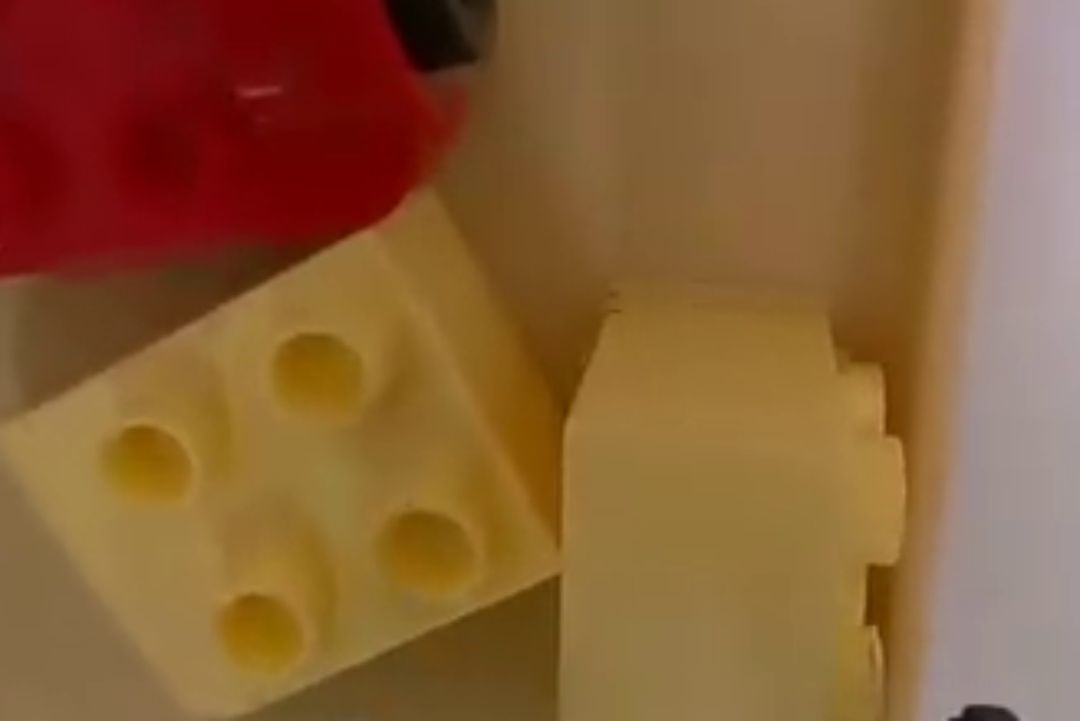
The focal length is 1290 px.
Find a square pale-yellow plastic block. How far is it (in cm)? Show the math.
Location: (367, 449)
Endpoints: (100, 597), (533, 358)
Size in the image = √((533 − 100)² + (597 − 358)²) = 495 px
True size ≈ 4.2 cm
Depth = focal length × true size ÷ size in the image = 1290 × 4.2 ÷ 495 = 10.9 cm
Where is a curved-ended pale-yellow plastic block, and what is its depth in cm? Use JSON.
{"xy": [699, 590], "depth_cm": 9.2}
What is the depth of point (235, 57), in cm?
8.6
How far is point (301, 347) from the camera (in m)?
0.103
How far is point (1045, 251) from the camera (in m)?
0.116
